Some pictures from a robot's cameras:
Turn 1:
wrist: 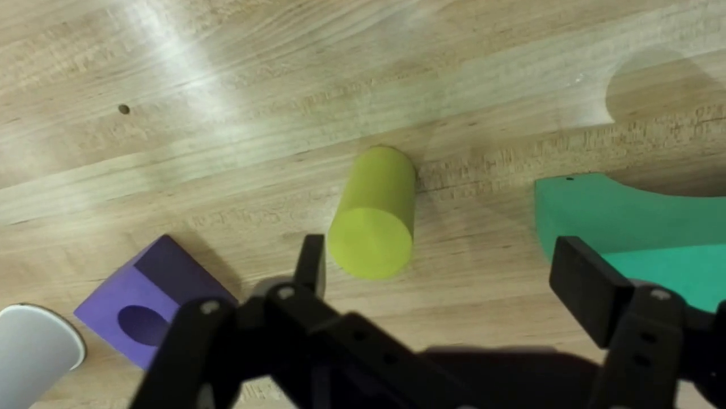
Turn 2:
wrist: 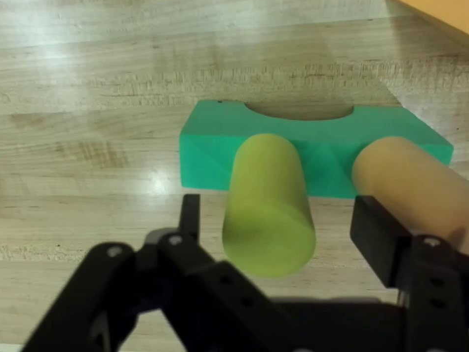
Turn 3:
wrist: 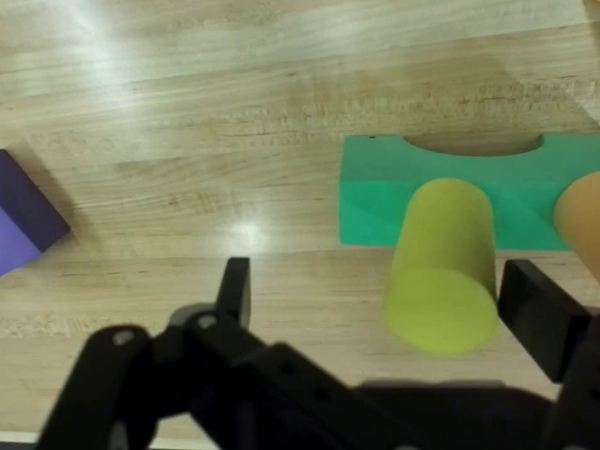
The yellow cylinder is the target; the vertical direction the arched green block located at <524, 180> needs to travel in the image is down.
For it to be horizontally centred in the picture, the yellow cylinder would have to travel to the left.
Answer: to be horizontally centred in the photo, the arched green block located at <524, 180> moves left.
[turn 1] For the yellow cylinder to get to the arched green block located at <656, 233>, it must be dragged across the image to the right.
